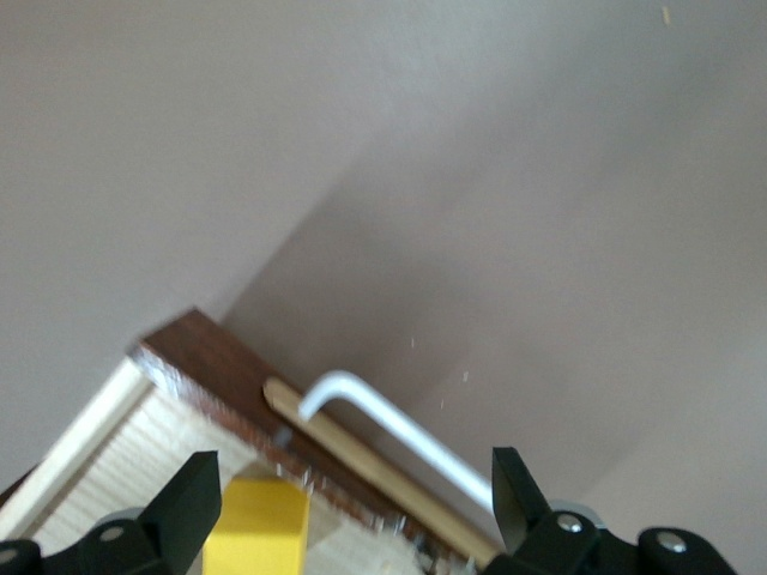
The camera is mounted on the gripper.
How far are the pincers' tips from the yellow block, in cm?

approx. 10.6 centimeters

